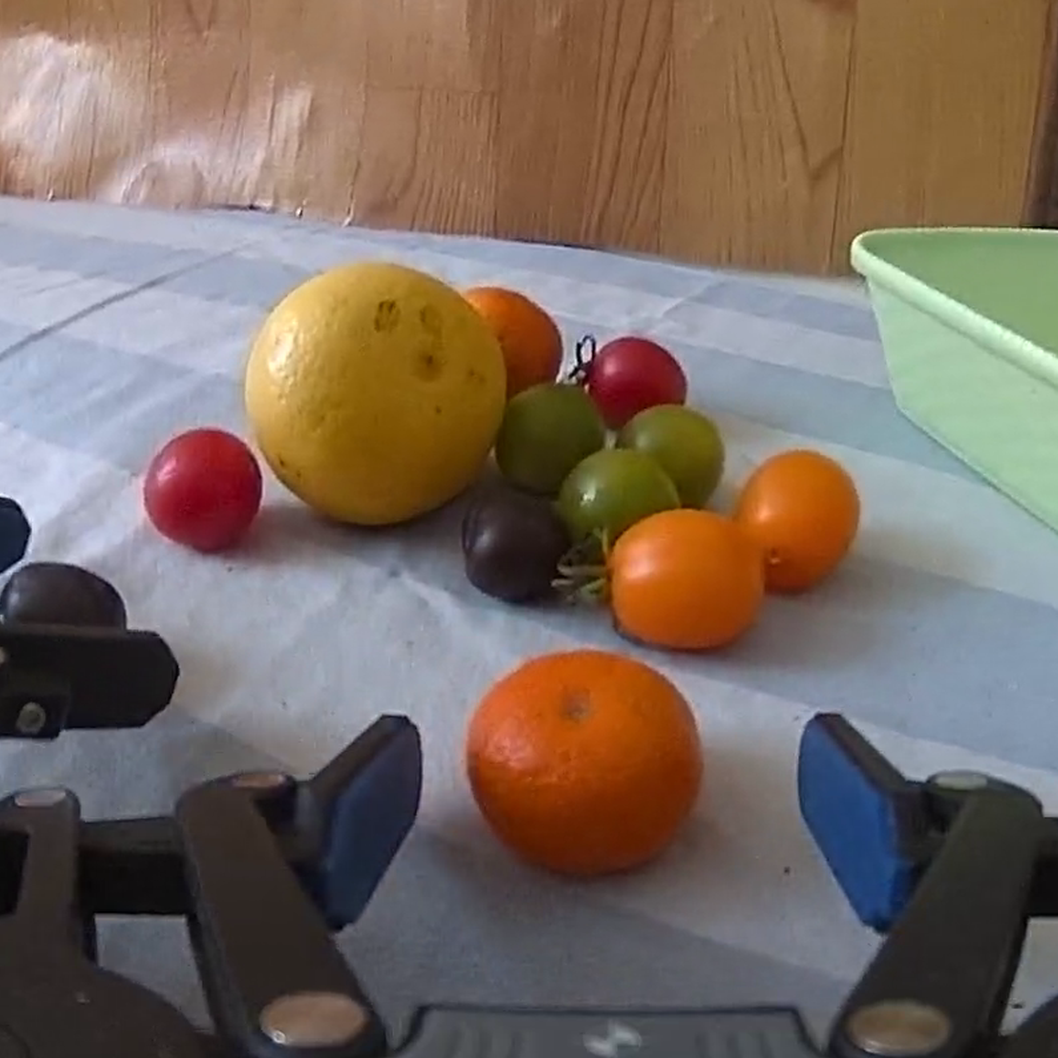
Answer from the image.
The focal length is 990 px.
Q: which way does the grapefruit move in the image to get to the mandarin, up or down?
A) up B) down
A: B)
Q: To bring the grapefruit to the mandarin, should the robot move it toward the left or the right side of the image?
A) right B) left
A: A)
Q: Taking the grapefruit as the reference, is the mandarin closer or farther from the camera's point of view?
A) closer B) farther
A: A)
